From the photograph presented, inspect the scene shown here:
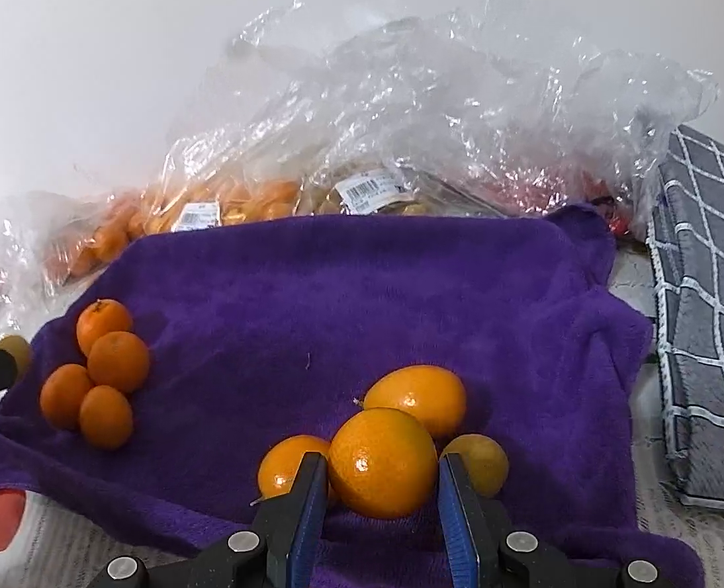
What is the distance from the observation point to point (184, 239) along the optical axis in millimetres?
298

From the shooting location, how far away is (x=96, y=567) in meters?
0.128

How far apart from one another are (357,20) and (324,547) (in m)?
0.414

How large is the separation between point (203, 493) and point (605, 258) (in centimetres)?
26.6

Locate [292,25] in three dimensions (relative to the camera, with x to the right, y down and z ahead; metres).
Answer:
(-0.070, -0.270, 0.337)

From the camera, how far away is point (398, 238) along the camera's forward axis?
262mm

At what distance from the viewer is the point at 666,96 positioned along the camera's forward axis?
0.639ft

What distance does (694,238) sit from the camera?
185 millimetres

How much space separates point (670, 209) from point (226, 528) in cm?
29.5

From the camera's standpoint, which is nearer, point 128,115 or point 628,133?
point 628,133

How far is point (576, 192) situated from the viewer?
0.252 metres

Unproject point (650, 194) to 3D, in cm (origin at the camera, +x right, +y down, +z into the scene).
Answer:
(19.0, -7.6, 21.9)

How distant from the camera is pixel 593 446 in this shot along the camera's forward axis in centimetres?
12.5

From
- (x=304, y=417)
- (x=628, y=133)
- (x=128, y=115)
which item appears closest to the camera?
(x=304, y=417)

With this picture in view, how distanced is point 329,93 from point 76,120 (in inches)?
13.43

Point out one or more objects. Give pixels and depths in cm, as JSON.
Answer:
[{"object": "orange kumquat-like fruit", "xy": [383, 463], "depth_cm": 10.5}]

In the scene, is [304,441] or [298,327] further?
[298,327]

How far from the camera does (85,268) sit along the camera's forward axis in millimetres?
357
